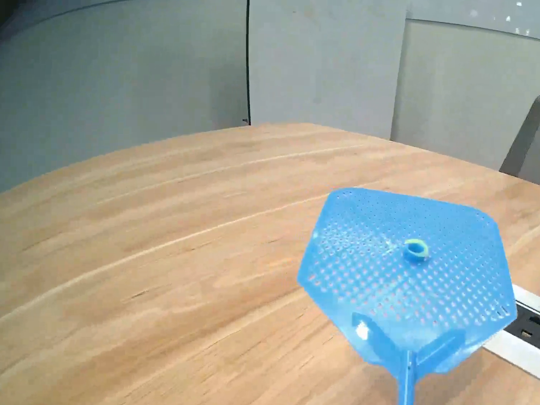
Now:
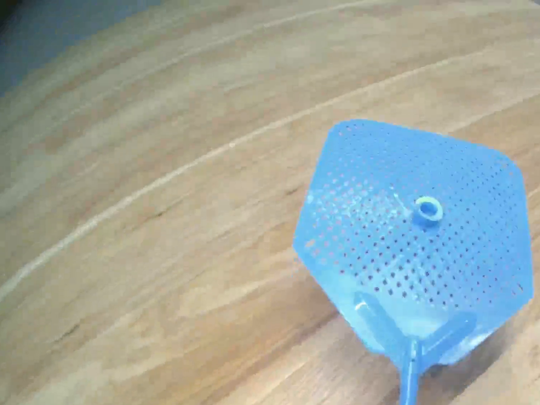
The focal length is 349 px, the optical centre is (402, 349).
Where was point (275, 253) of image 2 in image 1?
[270, 263]
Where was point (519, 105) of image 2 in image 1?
hidden
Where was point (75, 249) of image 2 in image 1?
[137, 261]
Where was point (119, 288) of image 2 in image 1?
[174, 277]
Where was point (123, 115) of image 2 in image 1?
[153, 204]
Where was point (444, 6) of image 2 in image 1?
[359, 155]
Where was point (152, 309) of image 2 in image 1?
[198, 284]
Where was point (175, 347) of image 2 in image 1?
[215, 298]
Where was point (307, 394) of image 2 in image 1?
[294, 312]
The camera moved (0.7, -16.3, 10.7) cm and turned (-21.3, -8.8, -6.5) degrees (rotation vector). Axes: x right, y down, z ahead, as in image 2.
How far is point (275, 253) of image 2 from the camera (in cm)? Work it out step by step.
Match in image 1: (270, 263)
Lens distortion: small
With the camera's turn undone = (270, 263) rotated by (21.3, 8.8, 6.5) degrees = (330, 97)
Parallax in y = 97 − 253 = -156 px
Pixels from centre = 97 − 349 = -252 px
Depth = (focal length × move down − pixels from centre × move ahead) / parallax = (349 × (-16.3) − (-252) × 10.7) / (-156) = (-5688.7 − (-2696.4)) / (-156) = -2992.3 / (-156) = 19.2 cm
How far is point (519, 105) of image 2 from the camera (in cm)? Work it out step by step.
Match in image 1: hidden, so can't triangulate
Estimated depth ≈ 28.4 cm
